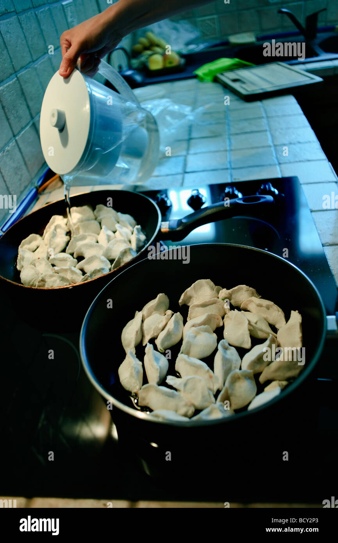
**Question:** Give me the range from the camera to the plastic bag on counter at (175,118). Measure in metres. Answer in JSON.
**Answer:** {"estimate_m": 1.057}

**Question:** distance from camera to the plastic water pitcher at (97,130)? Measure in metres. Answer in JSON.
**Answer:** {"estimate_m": 0.612}

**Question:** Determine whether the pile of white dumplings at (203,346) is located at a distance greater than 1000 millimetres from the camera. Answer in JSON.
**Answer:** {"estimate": false}

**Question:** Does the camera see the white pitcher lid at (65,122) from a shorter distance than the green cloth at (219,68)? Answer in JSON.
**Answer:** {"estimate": true}

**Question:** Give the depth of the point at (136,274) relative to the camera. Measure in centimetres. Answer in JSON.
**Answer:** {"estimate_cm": 51.5}

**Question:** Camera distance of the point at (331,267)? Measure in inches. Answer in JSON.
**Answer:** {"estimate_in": 22.3}

